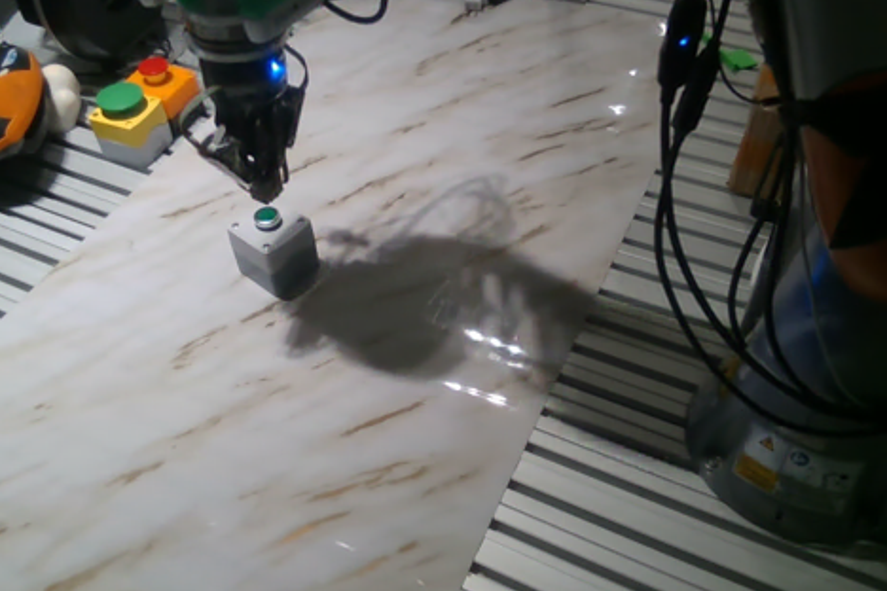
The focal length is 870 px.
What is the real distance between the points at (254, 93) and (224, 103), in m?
0.030
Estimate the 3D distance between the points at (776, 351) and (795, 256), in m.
0.078
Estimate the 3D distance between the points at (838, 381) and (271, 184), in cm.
54.9
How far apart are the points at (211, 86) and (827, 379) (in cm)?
56.4
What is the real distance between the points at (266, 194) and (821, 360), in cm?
52.7
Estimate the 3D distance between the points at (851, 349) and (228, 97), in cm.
55.1
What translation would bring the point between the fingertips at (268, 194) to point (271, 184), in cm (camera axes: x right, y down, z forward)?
0.5, -0.9, -0.6
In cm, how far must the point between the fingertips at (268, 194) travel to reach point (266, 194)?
1.9
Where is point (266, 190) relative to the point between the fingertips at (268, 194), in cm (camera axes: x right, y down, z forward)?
0.2, -0.1, -2.3
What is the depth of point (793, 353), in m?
0.685
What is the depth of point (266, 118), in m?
0.820
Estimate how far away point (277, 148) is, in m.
0.853
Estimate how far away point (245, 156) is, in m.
0.846
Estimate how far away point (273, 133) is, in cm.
83.2
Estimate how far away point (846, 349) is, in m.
0.665
